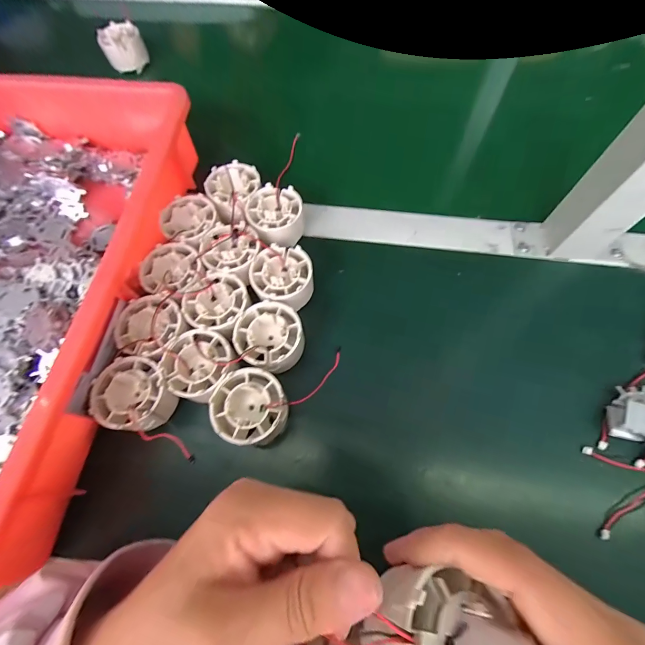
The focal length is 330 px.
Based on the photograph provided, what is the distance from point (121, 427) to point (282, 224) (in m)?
0.20

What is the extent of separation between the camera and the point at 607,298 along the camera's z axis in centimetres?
31.2

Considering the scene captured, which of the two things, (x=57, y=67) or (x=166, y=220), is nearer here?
(x=166, y=220)

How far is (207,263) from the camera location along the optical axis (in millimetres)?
285

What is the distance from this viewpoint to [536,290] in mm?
356

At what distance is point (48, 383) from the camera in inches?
8.10

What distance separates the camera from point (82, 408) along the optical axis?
0.778 feet

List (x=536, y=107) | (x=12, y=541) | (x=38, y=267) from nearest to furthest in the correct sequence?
(x=12, y=541)
(x=38, y=267)
(x=536, y=107)

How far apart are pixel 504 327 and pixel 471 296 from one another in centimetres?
4.9

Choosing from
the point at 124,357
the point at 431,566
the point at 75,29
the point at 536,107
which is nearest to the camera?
the point at 431,566

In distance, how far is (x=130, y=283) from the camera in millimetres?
270

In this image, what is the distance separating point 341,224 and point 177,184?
0.550 ft

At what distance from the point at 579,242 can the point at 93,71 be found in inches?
48.83

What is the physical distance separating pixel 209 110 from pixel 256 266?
80.4 centimetres

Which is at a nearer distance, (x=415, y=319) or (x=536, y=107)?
(x=415, y=319)

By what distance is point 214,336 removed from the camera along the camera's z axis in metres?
0.26

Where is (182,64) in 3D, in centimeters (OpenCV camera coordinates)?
(-31.6, -58.2, 75.1)

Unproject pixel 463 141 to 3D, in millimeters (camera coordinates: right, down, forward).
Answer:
(285, -366, 673)

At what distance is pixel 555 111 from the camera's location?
0.60m

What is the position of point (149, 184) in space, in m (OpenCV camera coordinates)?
(-0.145, -0.116, 0.280)

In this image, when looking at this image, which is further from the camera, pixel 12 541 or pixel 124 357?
pixel 124 357

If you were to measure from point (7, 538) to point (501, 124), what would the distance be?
0.86 metres

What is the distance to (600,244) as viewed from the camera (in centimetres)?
29.2
